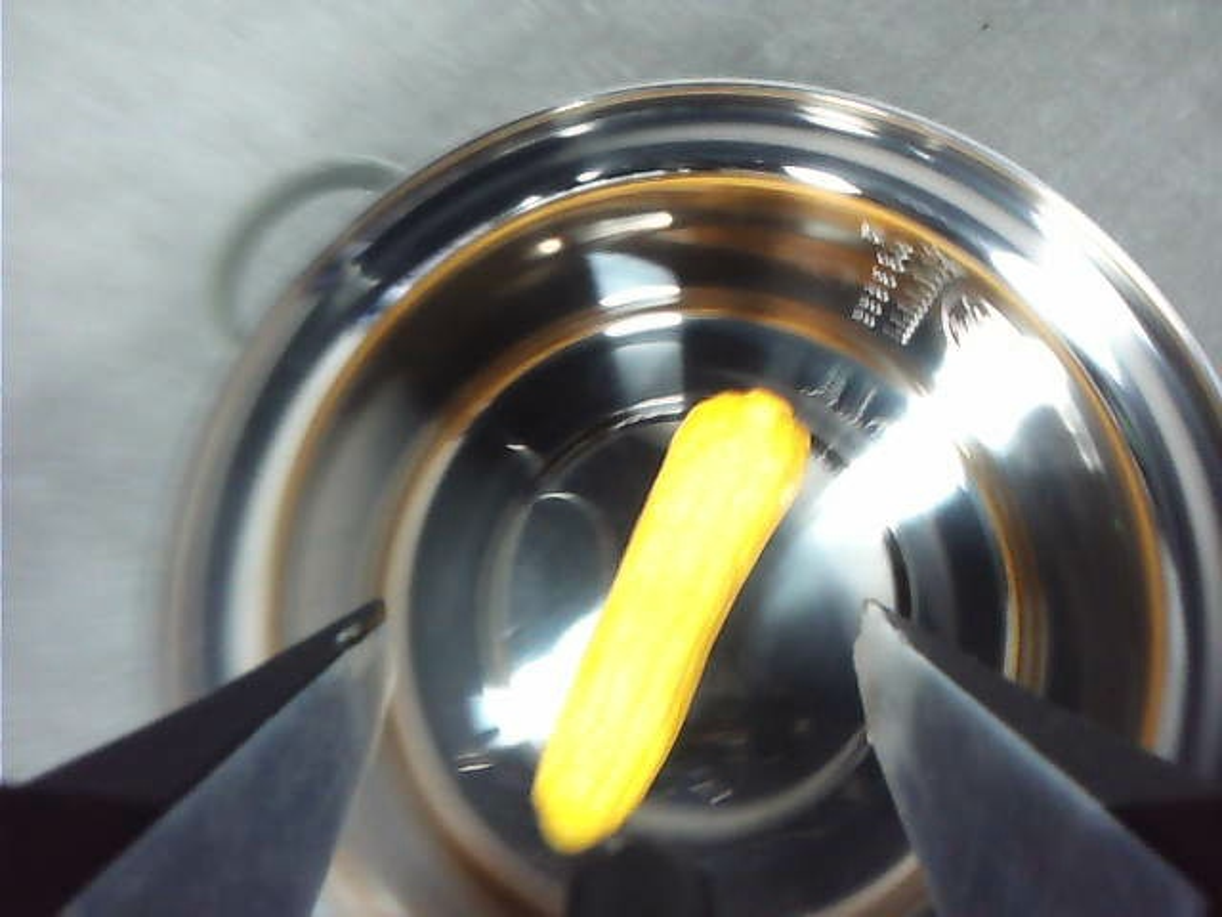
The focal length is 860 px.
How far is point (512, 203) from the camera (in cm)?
22.7
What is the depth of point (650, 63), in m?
0.382
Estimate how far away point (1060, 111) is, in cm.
36.0
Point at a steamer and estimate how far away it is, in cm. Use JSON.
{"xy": [247, 480], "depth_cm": 19.7}
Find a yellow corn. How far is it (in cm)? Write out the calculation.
Pixel: (678, 591)
Edges: (548, 840), (772, 393)
Span in the image = sqrt((772 - 548)^2 + (840 - 393)^2) = 500 px
Physical span ≈ 13.7 cm
Depth = focal length * physical span / span in the image = 860 * 13.7 / 500 = 23.6 cm
